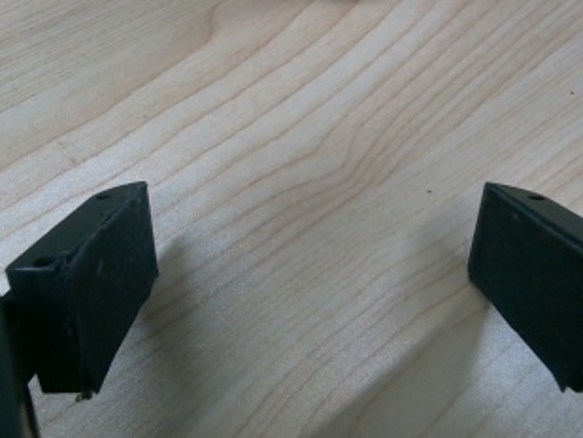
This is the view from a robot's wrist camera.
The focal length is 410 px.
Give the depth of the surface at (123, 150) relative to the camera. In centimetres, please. ~11.6 cm.
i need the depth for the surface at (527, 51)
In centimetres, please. ~13.4 cm.
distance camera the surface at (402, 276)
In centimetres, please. ~10.3 cm.
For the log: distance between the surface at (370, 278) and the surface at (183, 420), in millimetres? ~54 mm.
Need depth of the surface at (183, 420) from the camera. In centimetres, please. ~8.8 cm.
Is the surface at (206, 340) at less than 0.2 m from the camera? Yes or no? Yes.
